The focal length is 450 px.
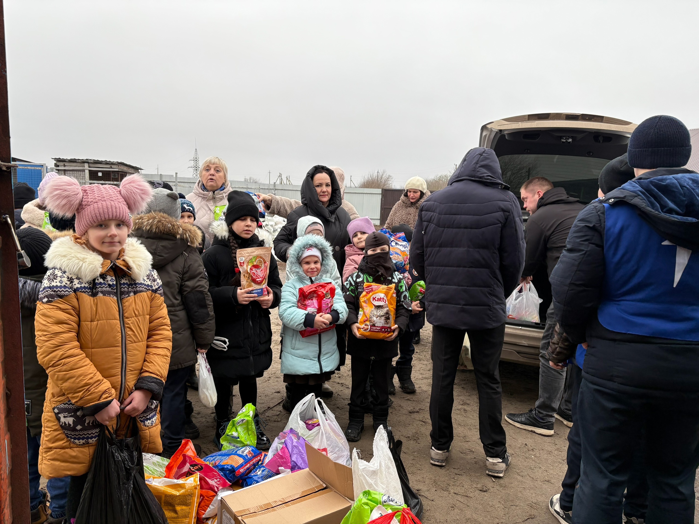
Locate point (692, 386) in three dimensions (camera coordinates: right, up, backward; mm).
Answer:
(1388, -504, -1810)

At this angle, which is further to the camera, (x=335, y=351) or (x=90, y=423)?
(x=335, y=351)

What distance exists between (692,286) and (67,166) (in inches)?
621

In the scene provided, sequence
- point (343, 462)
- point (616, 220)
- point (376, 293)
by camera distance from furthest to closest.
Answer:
point (376, 293) > point (343, 462) > point (616, 220)

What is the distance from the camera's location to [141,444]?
225cm

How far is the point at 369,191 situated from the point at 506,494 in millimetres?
17421

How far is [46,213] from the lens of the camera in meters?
4.45

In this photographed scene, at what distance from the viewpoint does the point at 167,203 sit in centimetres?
329

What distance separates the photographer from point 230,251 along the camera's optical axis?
138 inches

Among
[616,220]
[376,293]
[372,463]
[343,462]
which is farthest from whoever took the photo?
[376,293]

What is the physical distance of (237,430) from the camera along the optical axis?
10.1 ft

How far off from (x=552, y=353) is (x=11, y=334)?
257cm

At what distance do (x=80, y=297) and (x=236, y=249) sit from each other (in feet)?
4.93

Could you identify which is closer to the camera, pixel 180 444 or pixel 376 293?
pixel 180 444

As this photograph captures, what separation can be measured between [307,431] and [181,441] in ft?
3.14

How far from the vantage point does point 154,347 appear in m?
2.33

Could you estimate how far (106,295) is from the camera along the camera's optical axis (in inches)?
83.9

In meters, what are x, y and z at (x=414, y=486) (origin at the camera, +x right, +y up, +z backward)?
(0.44, -1.53, -3.05)

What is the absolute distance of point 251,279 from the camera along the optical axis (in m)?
3.29

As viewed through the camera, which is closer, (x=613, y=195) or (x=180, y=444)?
(x=613, y=195)

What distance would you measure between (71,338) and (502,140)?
4.39 metres

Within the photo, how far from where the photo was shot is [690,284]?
5.98 feet

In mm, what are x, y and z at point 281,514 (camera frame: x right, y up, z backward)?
(-328, -1208, -2141)
